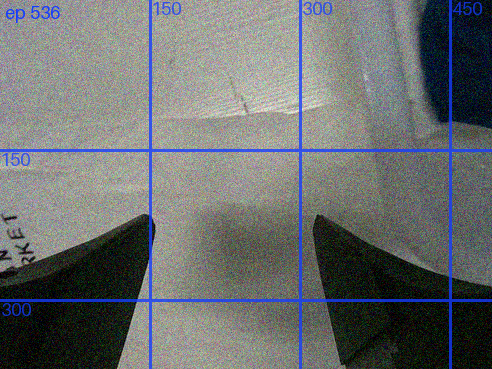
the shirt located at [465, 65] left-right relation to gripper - right
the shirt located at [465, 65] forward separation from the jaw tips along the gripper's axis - 0.035 meters
